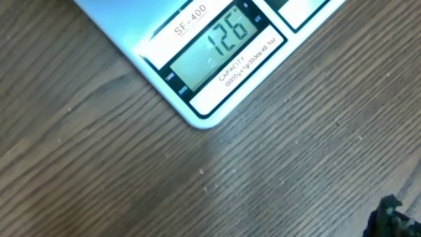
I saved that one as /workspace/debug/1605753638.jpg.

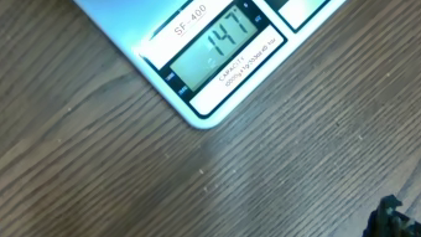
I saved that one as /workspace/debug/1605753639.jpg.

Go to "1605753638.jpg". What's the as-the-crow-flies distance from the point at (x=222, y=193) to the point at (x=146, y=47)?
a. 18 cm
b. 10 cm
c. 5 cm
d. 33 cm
b.
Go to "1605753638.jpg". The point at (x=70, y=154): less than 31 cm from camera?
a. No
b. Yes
b.
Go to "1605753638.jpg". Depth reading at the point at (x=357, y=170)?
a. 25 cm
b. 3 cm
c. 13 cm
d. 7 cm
a.
